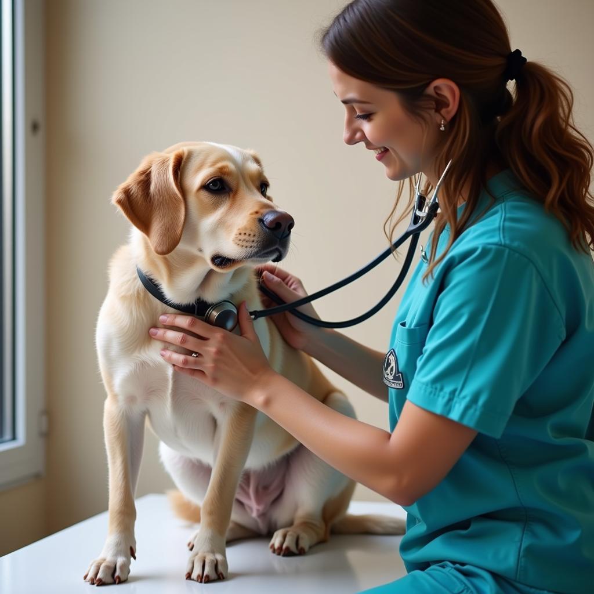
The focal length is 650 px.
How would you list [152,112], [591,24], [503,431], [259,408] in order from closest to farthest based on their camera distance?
[503,431]
[259,408]
[591,24]
[152,112]

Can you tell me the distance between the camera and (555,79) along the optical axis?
1023 mm

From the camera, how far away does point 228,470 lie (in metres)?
1.29

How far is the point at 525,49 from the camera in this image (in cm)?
200

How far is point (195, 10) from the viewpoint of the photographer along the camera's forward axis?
2.28m

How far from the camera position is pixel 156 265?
4.20ft

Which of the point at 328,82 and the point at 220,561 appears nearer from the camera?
the point at 220,561

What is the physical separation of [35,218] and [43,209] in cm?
6

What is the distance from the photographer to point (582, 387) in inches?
37.9

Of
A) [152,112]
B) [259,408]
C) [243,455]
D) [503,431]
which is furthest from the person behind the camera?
[152,112]

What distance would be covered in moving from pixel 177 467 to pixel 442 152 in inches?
37.9

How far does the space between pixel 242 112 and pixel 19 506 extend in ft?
5.28

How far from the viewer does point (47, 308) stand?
96.8 inches

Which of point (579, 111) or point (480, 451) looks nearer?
point (480, 451)

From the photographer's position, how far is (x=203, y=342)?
1.17 meters

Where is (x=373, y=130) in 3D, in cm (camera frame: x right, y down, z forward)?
(12, -27, 105)

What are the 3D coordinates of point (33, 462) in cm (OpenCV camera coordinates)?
(-97, 61, 240)

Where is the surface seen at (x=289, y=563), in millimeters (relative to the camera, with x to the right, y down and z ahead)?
(-15, 554, 1350)

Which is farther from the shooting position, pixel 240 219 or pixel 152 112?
pixel 152 112

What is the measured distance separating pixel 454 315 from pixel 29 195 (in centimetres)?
193

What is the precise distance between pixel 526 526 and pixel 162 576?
70cm

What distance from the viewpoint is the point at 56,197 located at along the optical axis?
2432 millimetres

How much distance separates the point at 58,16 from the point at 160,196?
1.55 metres
